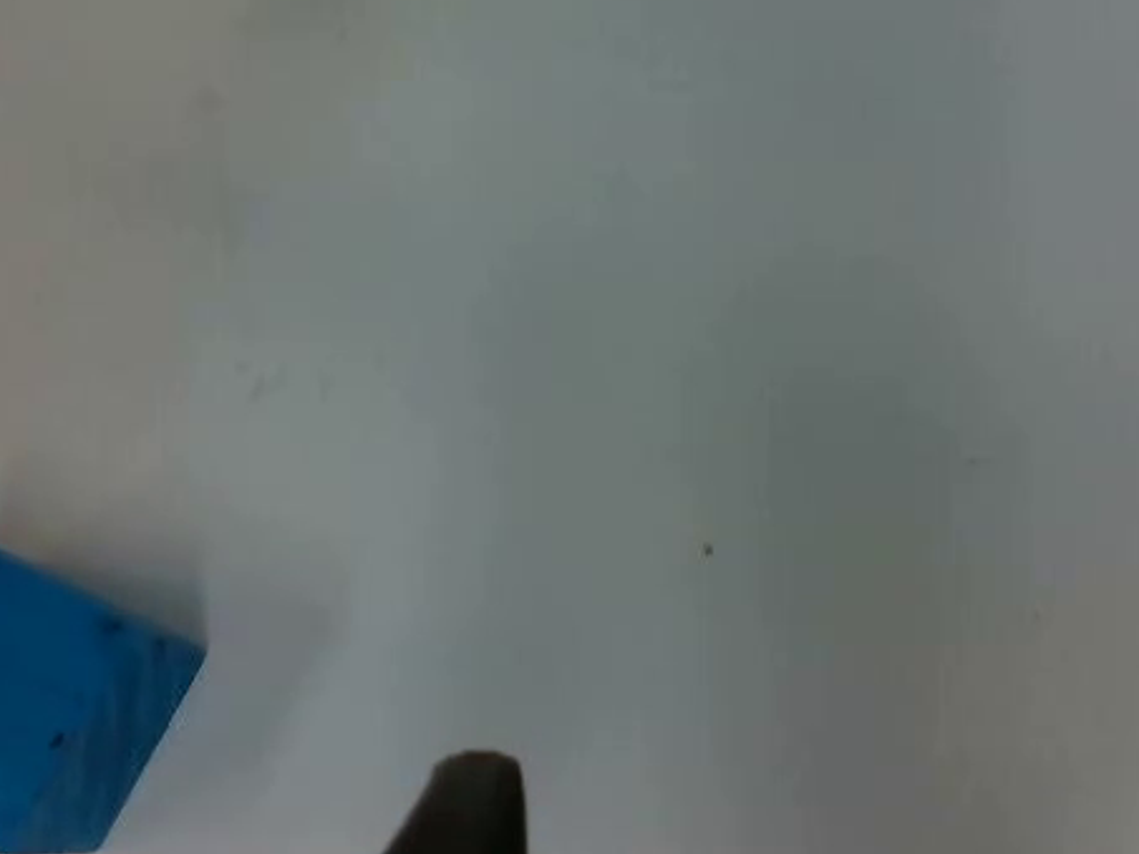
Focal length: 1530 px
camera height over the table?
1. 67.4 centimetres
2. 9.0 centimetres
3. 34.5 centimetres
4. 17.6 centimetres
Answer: 3.
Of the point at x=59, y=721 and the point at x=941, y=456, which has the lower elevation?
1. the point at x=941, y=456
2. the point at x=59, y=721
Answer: 1.
